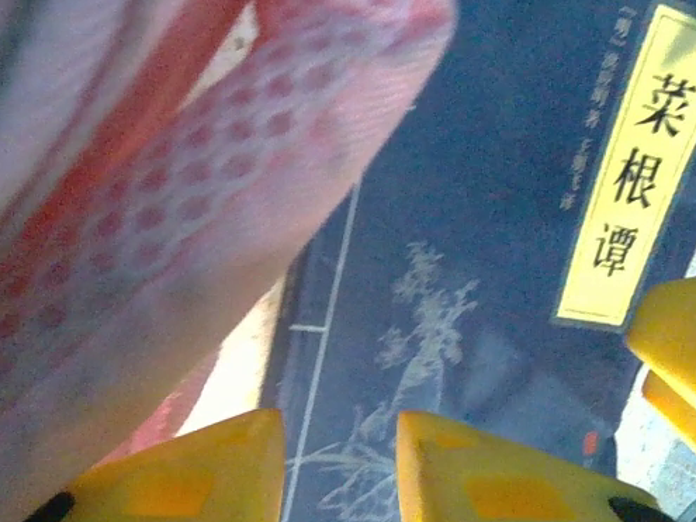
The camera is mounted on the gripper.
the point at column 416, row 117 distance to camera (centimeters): 12.7
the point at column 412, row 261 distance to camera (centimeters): 13.4
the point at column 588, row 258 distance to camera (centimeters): 16.4
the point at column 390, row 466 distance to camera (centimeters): 14.2
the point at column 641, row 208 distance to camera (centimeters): 16.7
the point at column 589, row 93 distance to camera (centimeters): 14.9
